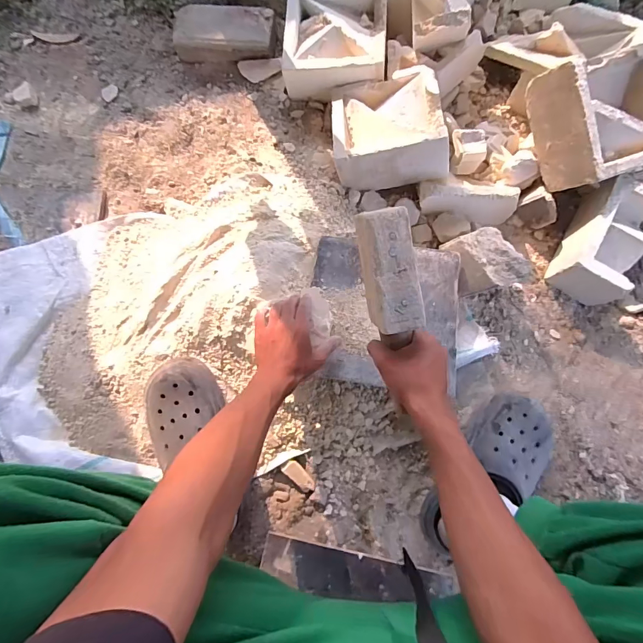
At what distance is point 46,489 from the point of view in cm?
25.5

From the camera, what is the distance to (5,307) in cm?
67.6

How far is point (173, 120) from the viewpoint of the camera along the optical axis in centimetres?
79.4

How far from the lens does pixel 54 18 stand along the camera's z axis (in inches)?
34.14

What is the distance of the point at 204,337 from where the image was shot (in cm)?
63.3

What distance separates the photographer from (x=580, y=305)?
2.399 ft

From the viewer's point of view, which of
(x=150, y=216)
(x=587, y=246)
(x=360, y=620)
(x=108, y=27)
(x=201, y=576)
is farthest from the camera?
(x=108, y=27)

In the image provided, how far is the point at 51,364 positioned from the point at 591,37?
1.20 meters

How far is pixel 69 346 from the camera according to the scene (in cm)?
66.7

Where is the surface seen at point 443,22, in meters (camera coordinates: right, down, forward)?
(0.214, -0.531, 0.662)

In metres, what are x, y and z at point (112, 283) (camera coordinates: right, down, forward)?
(-0.378, -0.070, 0.695)

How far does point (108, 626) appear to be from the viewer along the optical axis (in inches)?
8.36

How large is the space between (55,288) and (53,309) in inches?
1.47

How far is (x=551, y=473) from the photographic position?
64.5cm

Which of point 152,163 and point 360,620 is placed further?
point 152,163

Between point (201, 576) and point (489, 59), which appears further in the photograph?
point (489, 59)

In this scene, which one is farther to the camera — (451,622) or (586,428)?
(586,428)

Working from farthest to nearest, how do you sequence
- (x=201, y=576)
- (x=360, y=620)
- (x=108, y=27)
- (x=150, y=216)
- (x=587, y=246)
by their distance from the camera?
1. (x=108, y=27)
2. (x=150, y=216)
3. (x=587, y=246)
4. (x=360, y=620)
5. (x=201, y=576)

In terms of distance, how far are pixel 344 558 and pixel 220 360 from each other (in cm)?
33.0

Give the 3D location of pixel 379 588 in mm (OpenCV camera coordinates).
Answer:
(72, 332, 511)

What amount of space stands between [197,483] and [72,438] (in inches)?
18.73

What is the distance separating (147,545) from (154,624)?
0.04 meters

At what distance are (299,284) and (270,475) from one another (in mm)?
317
